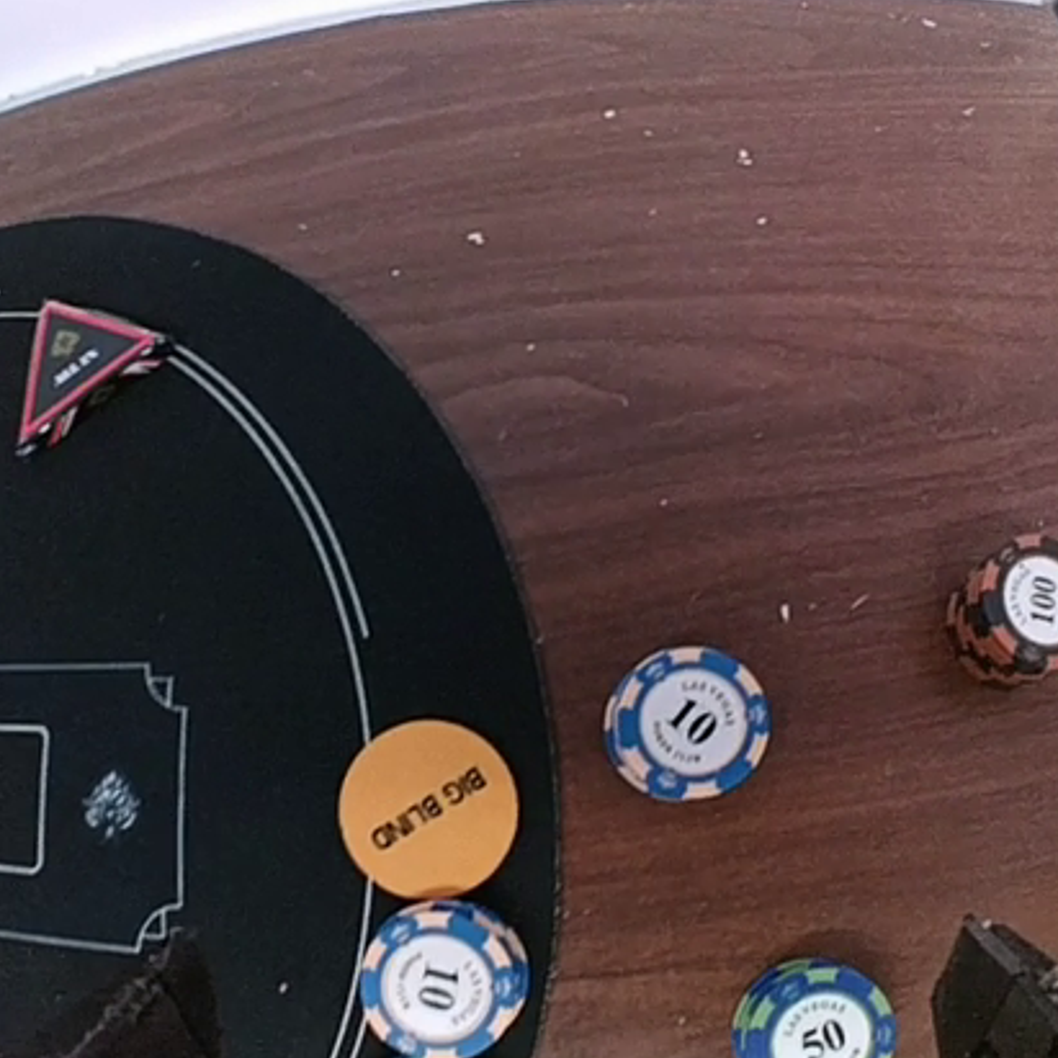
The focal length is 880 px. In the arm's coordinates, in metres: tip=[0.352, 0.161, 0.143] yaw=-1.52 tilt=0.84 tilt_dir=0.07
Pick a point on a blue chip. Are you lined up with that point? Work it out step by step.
Blue chip: at (691, 722)
Spot straight below the gripper: (602, 943)
Offset right in the picture ≈ 0.024 m
Offset up in the picture ≈ 0.057 m
Picture right, in the arm's axes = (cos(yaw), sin(yaw)) = (cos(-1.52), sin(-1.52)) = (0.051, -0.999)
Picture up, in the arm's axes = (-sin(yaw), cos(yaw)) = (0.999, 0.051)
Move = offset right · picture right + offset up · picture up = 0.024 · (0.051, -0.999) + 0.057 · (0.999, 0.051) = (0.058, -0.021) m
Target = tip + move = (0.352, 0.161) + (0.058, -0.021) = (0.410, 0.140) m
Length of the move = √(0.058² + (-0.021)²) = 0.062 m
Lined up (within 0.02 m)? 0.062 ≥ 0.02, so no
